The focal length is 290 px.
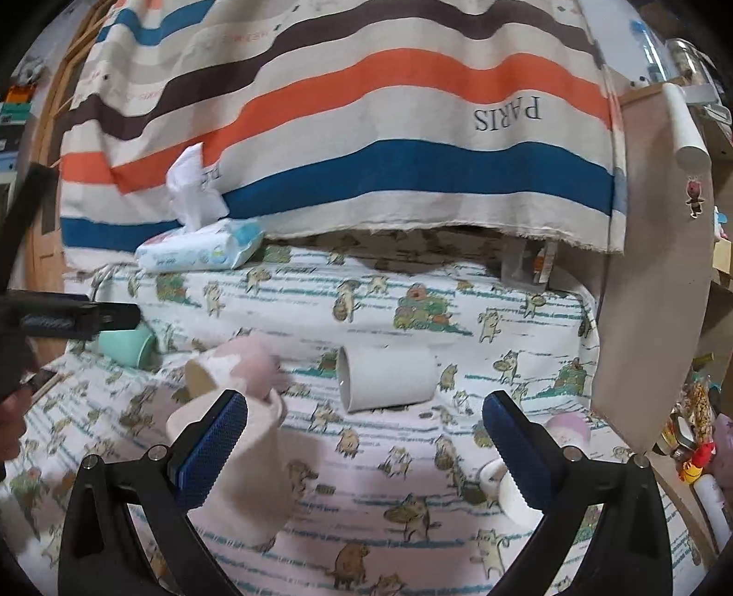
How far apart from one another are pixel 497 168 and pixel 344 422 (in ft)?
1.275

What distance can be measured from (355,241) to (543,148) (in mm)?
356

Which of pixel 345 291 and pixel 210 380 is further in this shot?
pixel 345 291

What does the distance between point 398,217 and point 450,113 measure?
0.543 ft

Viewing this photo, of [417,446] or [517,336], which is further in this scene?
[517,336]

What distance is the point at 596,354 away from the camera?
34.0 centimetres

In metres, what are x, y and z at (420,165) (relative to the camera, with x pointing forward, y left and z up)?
(0.311, -0.064, 0.160)

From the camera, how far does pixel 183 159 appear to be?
0.330 metres

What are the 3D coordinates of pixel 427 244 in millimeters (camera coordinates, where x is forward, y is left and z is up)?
(511, -113, 99)

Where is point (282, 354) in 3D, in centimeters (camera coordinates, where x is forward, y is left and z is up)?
(39.5, 12.2, -8.1)

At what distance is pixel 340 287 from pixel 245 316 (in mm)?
143

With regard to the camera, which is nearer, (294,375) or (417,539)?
(417,539)

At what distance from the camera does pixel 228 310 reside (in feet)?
1.243

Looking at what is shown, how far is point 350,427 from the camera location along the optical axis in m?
0.304

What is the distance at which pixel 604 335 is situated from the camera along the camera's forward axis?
1.087 ft

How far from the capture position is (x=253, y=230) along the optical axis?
1.414 feet

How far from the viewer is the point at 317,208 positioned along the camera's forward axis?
411mm

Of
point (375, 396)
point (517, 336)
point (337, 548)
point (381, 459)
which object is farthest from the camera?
point (517, 336)

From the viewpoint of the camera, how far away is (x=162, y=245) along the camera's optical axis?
0.362 metres

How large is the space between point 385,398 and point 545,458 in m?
0.266

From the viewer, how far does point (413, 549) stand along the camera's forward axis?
0.150 m

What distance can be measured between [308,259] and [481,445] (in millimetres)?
372

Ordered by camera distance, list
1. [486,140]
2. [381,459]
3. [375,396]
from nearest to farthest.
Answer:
1. [381,459]
2. [375,396]
3. [486,140]
